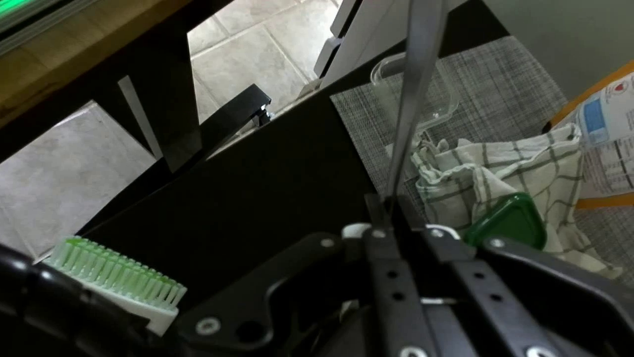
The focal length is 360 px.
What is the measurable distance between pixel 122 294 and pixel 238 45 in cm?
109.8

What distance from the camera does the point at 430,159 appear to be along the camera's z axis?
15.89 inches

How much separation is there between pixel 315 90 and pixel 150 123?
69.7cm

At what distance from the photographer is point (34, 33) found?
34.5 centimetres

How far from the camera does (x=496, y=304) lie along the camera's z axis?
0.281 ft

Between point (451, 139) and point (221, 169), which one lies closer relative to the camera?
point (221, 169)

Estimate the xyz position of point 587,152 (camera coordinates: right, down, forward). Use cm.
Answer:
(28.6, -2.9, 38.8)

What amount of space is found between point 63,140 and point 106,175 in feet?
0.49

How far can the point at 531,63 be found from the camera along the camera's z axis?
504 millimetres

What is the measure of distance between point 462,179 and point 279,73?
98.4 cm

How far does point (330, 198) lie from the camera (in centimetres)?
37.7

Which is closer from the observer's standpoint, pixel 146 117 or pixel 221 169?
pixel 221 169

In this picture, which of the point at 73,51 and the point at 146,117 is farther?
the point at 146,117

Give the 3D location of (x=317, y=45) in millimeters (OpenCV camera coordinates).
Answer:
(-7, -482, 1303)

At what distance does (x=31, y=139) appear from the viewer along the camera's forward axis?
0.40 metres

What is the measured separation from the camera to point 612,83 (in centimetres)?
37.8

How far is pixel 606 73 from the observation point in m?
0.58
